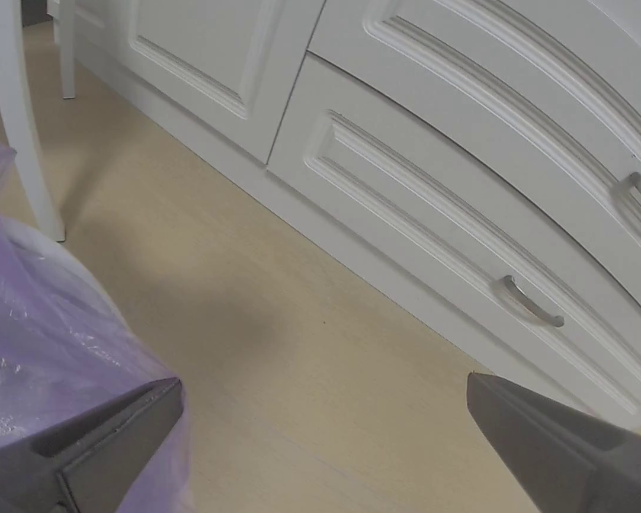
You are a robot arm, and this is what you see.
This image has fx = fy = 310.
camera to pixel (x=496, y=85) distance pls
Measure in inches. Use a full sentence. Pixel (x=496, y=85) appears at a camera distance of 9.1 inches.
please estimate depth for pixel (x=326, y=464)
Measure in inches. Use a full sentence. Looking through the camera, pixel (x=326, y=464) is about 12.3 inches away.
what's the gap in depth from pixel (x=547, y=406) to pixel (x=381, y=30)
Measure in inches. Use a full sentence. Along the optical axis, pixel (x=381, y=30) is offset behind pixel (x=547, y=406) by 7.4 inches.
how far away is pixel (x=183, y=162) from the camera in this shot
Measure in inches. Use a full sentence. Pixel (x=183, y=162) has a depth from the camera of 19.3 inches.
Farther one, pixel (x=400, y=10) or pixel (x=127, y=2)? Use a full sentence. From the camera's viewpoint, the farther of pixel (x=400, y=10) and pixel (x=127, y=2) is pixel (x=127, y=2).
